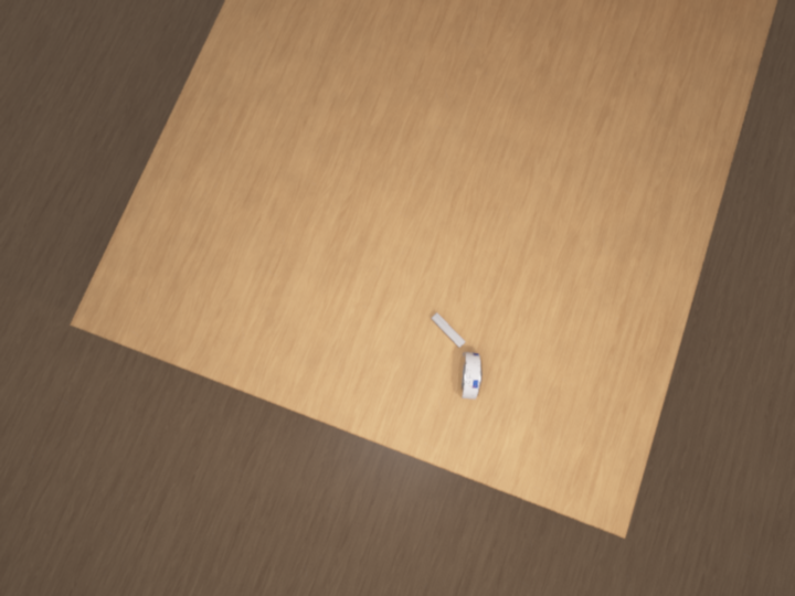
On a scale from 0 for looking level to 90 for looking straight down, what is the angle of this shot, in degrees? Approx. 80 deg.
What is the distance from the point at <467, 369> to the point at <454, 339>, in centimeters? Approx. 9 centimetres.
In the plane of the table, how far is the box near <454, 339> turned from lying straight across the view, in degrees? Approx. 47 deg.
